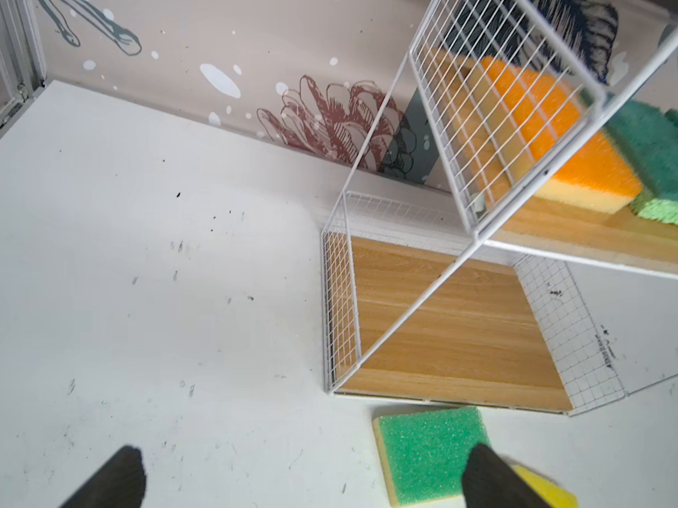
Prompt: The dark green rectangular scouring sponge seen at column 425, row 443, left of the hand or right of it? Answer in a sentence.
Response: The dark green rectangular scouring sponge seen at column 425, row 443 is positioned to the gripper's right.

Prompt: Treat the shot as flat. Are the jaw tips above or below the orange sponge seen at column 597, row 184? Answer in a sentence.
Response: In the shot, the jaw tips are below the orange sponge seen at column 597, row 184.

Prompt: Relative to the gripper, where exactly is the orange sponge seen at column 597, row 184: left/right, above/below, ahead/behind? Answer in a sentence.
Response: The displacement from the fingertips to the orange sponge seen at column 597, row 184 in the end-effector frame is 17.4cm right, 2.3cm up and 14.3cm forward.

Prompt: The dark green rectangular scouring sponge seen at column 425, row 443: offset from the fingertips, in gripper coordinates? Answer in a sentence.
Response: Using the gripper's own axes, the move from the fingertips to the dark green rectangular scouring sponge seen at column 425, row 443 is 12.2cm right, 22.6cm down and 17.6cm forward.

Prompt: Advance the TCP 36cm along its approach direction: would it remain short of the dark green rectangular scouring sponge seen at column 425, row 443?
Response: No.

